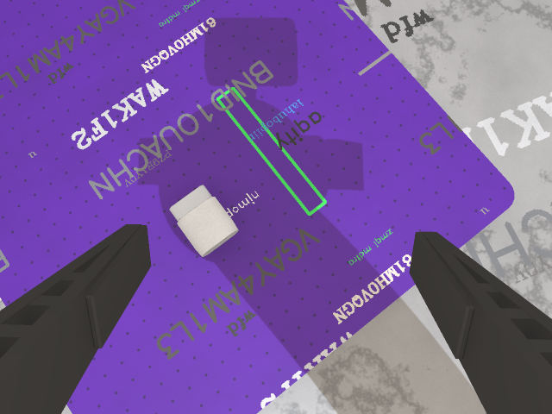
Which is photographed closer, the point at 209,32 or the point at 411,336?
the point at 411,336

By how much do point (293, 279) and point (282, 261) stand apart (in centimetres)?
1.2

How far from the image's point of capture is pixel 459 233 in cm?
23.9

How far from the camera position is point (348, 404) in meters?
0.224

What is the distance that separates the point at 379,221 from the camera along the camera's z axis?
9.47 inches

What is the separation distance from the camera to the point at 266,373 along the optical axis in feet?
0.741

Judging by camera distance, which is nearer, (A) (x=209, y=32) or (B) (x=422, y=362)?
(B) (x=422, y=362)

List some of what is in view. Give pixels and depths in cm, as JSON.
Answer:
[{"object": "plug", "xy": [203, 221], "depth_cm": 23.1}]

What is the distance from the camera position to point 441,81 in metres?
0.258

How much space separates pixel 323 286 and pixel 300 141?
0.283 ft

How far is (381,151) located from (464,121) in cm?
5.5

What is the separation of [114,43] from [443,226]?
0.232 m

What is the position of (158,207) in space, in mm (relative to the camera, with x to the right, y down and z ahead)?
(-69, 0, 244)

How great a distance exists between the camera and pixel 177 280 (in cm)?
23.6

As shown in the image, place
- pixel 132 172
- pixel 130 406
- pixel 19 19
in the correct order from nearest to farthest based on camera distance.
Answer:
1. pixel 130 406
2. pixel 132 172
3. pixel 19 19

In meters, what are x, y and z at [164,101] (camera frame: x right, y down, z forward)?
(-0.069, -0.065, 0.257)

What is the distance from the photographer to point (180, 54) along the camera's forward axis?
0.263 meters

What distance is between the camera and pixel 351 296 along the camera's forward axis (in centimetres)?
23.3
